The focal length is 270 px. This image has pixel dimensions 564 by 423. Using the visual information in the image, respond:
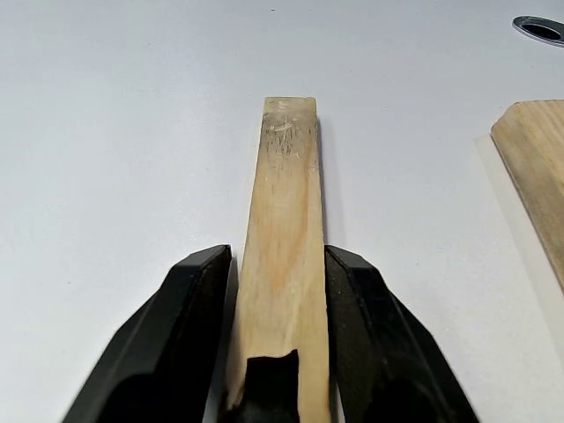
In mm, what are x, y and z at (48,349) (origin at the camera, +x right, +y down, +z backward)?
(-79, 40, -89)

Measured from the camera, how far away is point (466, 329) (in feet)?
0.307

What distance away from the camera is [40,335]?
9.1 centimetres

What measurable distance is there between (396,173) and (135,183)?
0.128 meters

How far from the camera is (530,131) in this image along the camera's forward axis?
124 millimetres

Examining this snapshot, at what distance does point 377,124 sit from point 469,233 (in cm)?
7.7

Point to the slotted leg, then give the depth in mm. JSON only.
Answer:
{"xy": [533, 176], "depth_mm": 118}

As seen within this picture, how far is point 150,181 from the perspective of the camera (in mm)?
130

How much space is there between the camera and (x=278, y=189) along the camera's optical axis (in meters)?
0.107

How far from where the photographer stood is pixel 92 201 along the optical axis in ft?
0.404

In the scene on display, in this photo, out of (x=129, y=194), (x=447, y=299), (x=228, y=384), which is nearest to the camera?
(x=228, y=384)

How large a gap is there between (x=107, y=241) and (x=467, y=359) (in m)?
0.142

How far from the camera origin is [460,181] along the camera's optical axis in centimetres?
13.1

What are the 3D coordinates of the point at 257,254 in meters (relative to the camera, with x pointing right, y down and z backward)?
(-0.008, 0.008, -0.090)

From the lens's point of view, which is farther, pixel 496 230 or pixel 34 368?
pixel 496 230

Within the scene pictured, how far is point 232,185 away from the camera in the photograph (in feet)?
0.428

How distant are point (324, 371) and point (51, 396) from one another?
0.279 ft

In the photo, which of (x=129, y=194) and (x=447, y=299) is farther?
(x=129, y=194)
